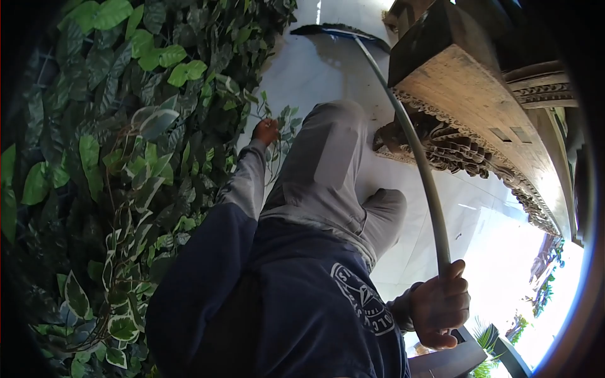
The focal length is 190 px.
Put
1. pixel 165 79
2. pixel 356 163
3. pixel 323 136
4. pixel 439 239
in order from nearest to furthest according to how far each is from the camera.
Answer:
pixel 439 239, pixel 165 79, pixel 323 136, pixel 356 163

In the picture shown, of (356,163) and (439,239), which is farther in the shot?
(356,163)

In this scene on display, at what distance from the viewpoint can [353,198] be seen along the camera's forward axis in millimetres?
454

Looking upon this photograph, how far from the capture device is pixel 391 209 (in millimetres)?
566

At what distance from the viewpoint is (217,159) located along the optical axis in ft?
1.936

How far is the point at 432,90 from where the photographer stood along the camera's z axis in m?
0.162

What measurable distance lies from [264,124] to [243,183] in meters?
0.266

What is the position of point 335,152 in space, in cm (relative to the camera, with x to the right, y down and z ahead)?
(9.0, -8.8, 40.5)

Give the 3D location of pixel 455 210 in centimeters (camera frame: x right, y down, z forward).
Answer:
(82.4, 8.9, 73.3)

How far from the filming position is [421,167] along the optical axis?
0.234m

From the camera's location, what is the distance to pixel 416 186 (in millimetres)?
760

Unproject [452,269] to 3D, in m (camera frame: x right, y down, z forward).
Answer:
(0.177, 0.085, 0.150)

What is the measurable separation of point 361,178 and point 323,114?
1.265 feet

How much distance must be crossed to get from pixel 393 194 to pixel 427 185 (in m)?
0.439

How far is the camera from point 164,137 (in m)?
0.310

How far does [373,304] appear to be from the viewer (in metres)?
0.205

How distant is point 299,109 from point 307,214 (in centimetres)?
44.8

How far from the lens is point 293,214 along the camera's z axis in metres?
0.405

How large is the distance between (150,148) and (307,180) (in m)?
0.324

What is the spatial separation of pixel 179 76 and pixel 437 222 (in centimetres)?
47.8

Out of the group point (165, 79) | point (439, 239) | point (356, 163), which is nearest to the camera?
point (439, 239)

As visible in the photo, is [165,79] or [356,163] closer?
[165,79]
